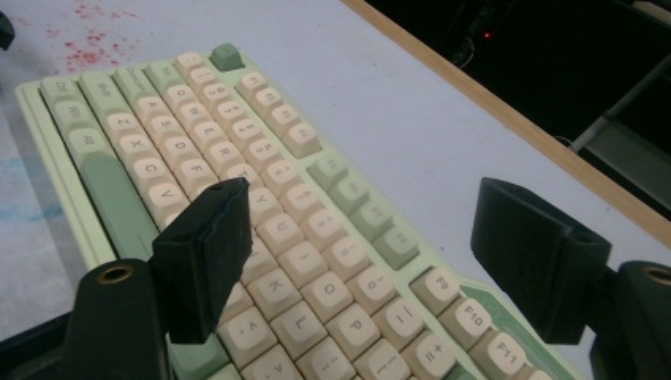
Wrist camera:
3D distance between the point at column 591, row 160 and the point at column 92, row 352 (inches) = 68.2
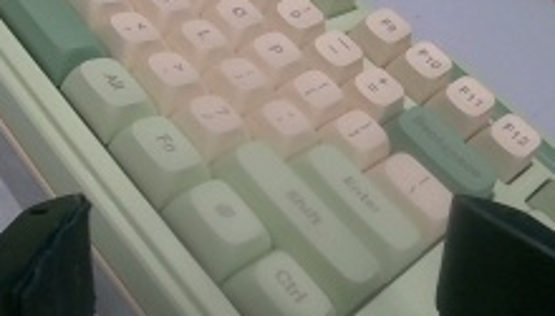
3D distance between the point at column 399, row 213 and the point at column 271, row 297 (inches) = 1.9
